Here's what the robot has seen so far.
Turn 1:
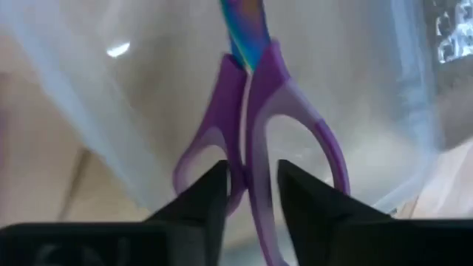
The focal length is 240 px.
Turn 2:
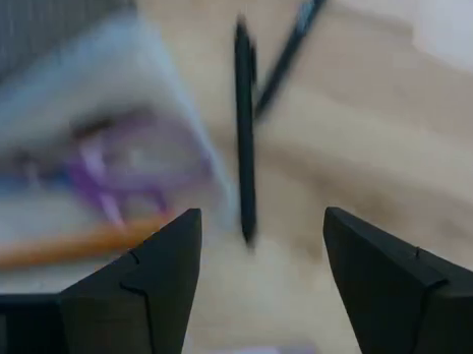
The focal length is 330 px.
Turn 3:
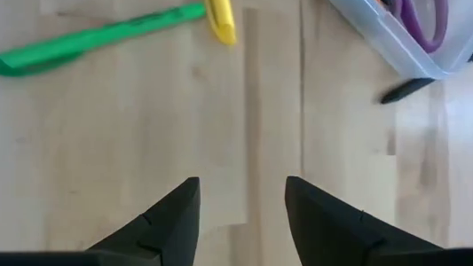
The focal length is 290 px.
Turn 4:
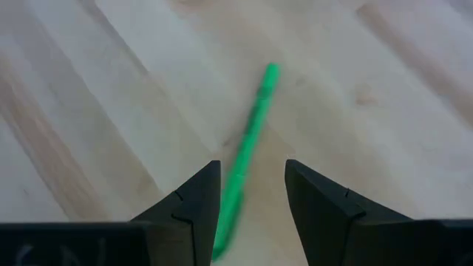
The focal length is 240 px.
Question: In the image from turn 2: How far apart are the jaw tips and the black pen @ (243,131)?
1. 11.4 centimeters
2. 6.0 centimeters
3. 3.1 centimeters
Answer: 1

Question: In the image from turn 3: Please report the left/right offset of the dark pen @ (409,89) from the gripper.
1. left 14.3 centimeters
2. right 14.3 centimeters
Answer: 2

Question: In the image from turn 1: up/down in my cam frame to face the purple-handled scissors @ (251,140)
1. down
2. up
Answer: 2

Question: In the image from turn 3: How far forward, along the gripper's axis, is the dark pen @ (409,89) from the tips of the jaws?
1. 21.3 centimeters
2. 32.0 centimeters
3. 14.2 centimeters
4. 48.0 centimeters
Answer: 3

